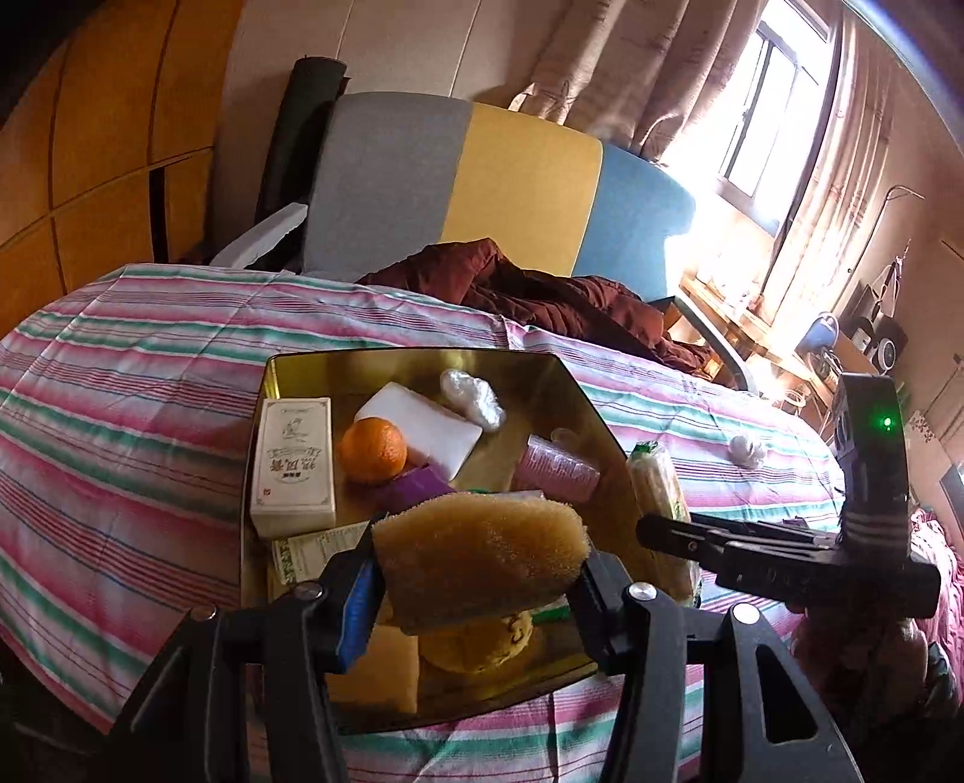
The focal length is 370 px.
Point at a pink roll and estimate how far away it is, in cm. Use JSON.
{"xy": [555, 469], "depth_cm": 28.4}
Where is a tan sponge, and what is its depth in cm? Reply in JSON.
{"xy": [482, 552], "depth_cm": 9.0}
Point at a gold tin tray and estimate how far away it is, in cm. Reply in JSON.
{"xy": [579, 398], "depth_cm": 33.0}
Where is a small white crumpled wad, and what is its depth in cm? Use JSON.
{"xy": [748, 449], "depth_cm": 41.8}
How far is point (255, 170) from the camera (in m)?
0.882
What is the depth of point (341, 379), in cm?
31.3
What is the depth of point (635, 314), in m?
0.640
